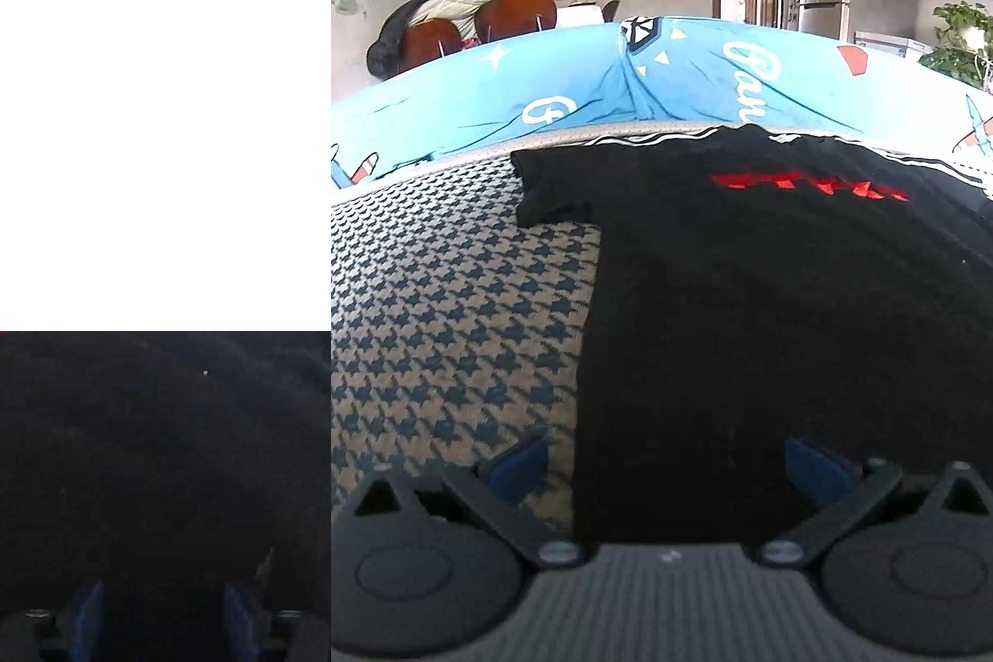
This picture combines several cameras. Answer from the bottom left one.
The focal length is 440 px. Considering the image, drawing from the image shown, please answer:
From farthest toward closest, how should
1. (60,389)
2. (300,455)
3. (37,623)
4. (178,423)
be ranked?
(60,389) > (178,423) > (300,455) > (37,623)

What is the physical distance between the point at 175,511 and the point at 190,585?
0.129 ft

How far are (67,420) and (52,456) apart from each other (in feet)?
0.109

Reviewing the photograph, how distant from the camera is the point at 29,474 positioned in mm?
224

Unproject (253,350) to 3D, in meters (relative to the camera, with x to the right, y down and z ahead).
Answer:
(0.063, -0.104, 0.303)

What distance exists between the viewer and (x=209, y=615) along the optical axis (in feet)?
0.529

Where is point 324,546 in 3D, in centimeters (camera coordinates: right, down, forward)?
(6.6, 2.1, 17.7)

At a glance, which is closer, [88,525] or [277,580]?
[277,580]

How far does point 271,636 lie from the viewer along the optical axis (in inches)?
3.43

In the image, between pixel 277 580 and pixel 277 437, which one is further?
pixel 277 437

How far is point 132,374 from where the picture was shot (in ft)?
0.948

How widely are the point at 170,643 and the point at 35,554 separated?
72mm

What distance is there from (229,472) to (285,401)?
7.1 cm

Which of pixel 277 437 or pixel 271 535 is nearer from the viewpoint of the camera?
pixel 271 535

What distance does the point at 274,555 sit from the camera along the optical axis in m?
0.177

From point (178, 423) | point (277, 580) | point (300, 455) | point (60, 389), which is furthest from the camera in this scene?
point (60, 389)

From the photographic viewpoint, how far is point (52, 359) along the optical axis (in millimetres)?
316

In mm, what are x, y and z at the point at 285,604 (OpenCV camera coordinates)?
(45, 41, 161)

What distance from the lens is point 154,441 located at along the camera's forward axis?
23.5 cm

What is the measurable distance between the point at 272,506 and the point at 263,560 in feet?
0.098

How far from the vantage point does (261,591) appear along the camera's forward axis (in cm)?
16.6

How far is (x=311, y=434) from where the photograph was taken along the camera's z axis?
0.227m

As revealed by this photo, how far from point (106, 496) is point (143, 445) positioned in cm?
4.0
